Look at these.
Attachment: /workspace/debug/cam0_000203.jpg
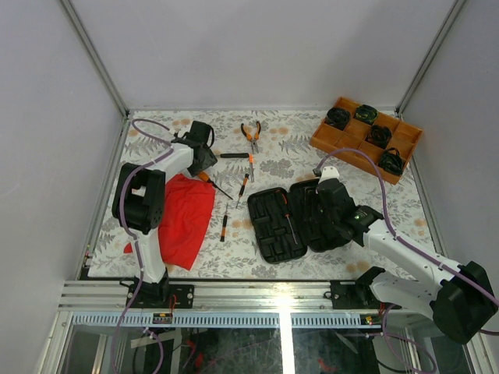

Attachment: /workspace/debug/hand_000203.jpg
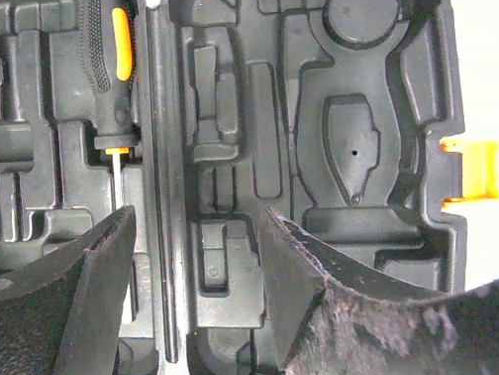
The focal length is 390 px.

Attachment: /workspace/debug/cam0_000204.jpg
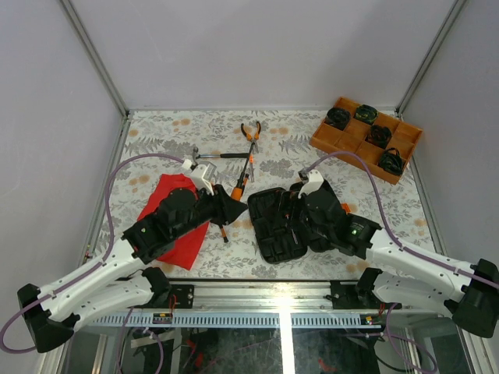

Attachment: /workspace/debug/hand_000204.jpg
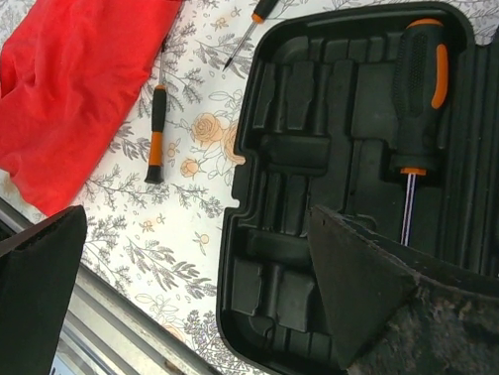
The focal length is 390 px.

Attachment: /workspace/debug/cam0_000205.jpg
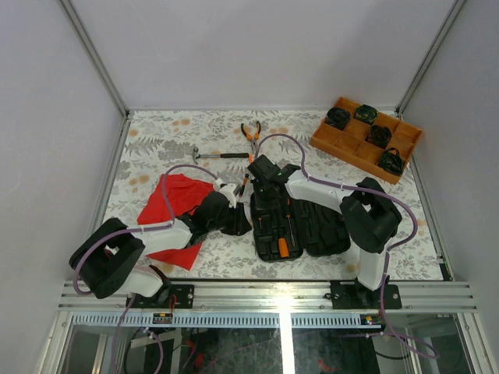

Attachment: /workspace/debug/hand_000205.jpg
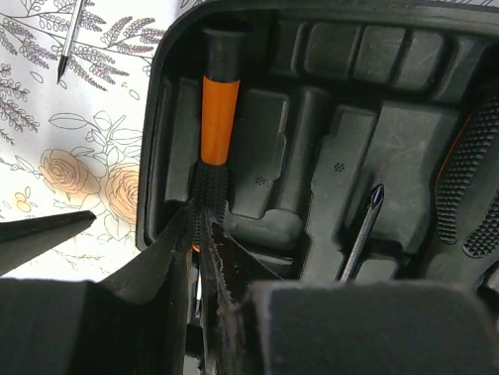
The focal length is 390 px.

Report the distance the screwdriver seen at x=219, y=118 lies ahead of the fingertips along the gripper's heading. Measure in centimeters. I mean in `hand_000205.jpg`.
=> 1.5
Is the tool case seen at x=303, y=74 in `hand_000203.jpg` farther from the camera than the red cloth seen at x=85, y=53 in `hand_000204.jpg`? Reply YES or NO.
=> NO
